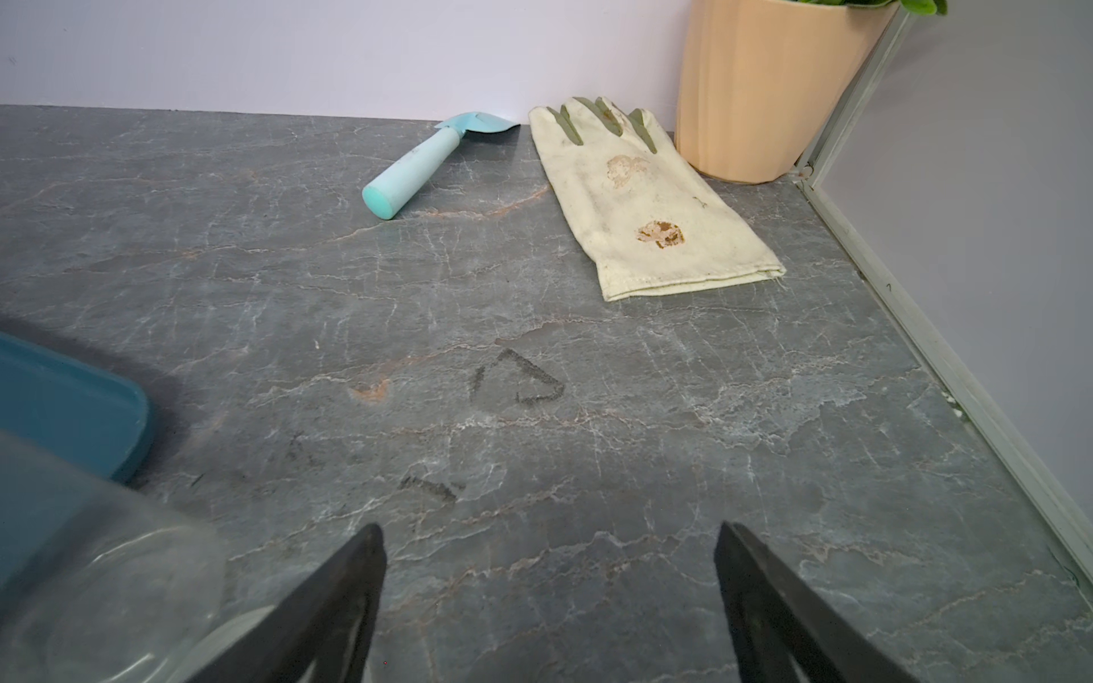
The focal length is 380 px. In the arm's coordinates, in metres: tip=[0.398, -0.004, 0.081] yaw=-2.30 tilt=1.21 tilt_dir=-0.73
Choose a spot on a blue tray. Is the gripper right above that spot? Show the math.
Blue tray: at (104, 411)
Going straight down, the gripper lands at: (549, 607)
Offset right in the image ≈ -0.211 m
Offset up in the image ≈ 0.069 m
Image right, in the arm's axes = (cos(yaw), sin(yaw)) = (cos(-2.30), sin(-2.30)) = (-0.666, -0.746)
Image up, in the arm's axes = (-sin(yaw), cos(yaw)) = (0.746, -0.666)
Move = offset right × image right + offset up × image up = -0.211 × (-0.666, -0.746) + 0.069 × (0.746, -0.666) = (0.192, 0.111) m
New position = tip + move = (0.398, -0.004) + (0.192, 0.111) = (0.590, 0.107) m
Distance to move = √(0.192² + 0.111²) = 0.222 m
Lined up (within 0.02 m)? 0.222 ≥ 0.02, so no
